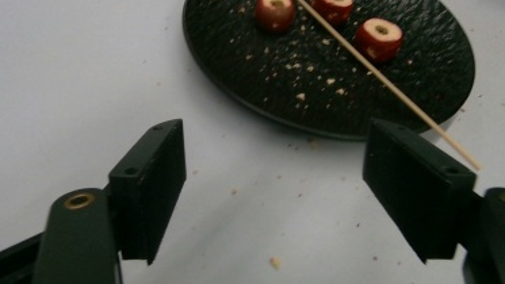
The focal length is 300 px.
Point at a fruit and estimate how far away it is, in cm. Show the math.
Location: (274, 4)
Edges: (256, 8), (293, 17)
Apparent size = √((293 - 256)² + (17 - 8)²) = 38 px
True size ≈ 2.8 cm
Distance from the camera = focal length × true size / apparent size = 300 × 2.8 / 38 = 22.1 cm
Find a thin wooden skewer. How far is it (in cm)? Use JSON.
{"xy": [398, 92], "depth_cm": 18.7}
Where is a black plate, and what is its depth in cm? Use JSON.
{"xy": [289, 73], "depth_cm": 19.6}
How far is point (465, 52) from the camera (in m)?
0.207
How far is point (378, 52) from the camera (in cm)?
19.9
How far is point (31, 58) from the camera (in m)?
0.201
